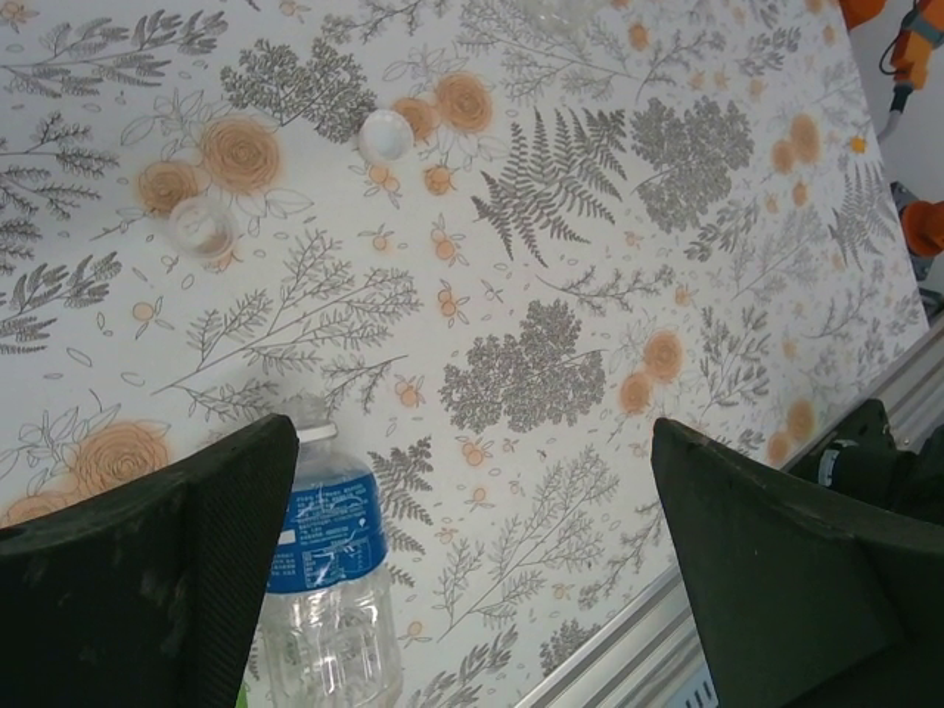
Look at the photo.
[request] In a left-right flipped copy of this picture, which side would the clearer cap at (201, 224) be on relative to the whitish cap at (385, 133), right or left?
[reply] right
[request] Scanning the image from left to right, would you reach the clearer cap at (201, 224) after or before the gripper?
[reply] before
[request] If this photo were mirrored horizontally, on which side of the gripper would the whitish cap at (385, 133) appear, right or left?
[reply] right
